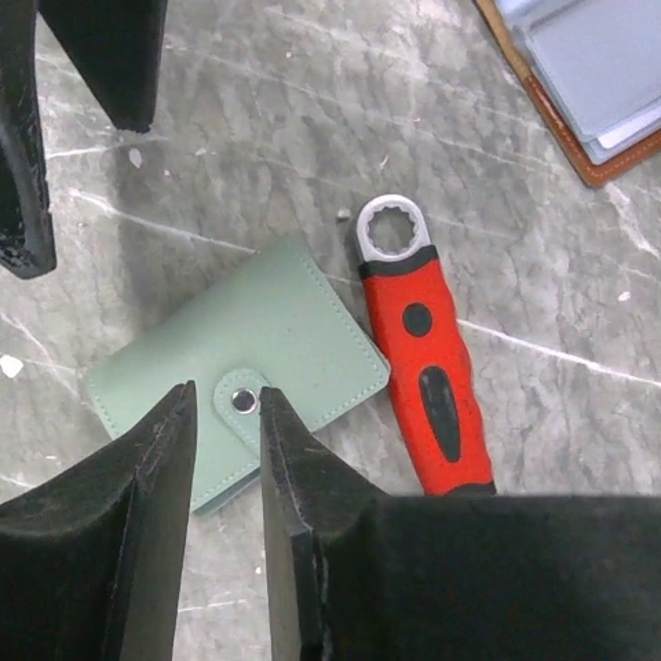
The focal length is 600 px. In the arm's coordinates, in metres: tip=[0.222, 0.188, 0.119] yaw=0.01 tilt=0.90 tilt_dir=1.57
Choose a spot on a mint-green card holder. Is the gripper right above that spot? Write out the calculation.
Mint-green card holder: at (267, 331)
Where the gripper would land: (231, 383)
Gap right in the picture ≈ 0.014 m
Gap up in the picture ≈ 0.021 m
Picture right, in the arm's axes = (cos(yaw), sin(yaw)) = (cos(0.01), sin(0.01)) = (1.000, 0.010)
Picture up, in the arm's axes = (-sin(yaw), cos(yaw)) = (-0.010, 1.000)
Move = gap right * picture right + gap up * picture up = 0.014 * (1.000, 0.010) + 0.021 * (-0.010, 1.000) = (0.014, 0.021) m
Target = tip + move = (0.222, 0.188) + (0.014, 0.021) = (0.236, 0.209) m
Distance to move = sqrt(0.014^2 + 0.021^2) = 0.025 m
Lined up (within 0.02 m)? 0.025 >= 0.02, so no
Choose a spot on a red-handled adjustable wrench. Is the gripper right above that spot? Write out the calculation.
Red-handled adjustable wrench: at (405, 285)
Where the gripper would land: (231, 383)
Gap right in the picture ≈ 0.072 m
Gap up in the picture ≈ 0.039 m
Picture right, in the arm's axes = (cos(yaw), sin(yaw)) = (cos(0.01), sin(0.01)) = (1.000, 0.010)
Picture up, in the arm's axes = (-sin(yaw), cos(yaw)) = (-0.010, 1.000)
Move = gap right * picture right + gap up * picture up = 0.072 * (1.000, 0.010) + 0.039 * (-0.010, 1.000) = (0.072, 0.040) m
Target = tip + move = (0.222, 0.188) + (0.072, 0.040) = (0.294, 0.228) m
Distance to move = sqrt(0.072^2 + 0.040^2) = 0.082 m
Lined up (within 0.02 m)? 0.082 >= 0.02, so no
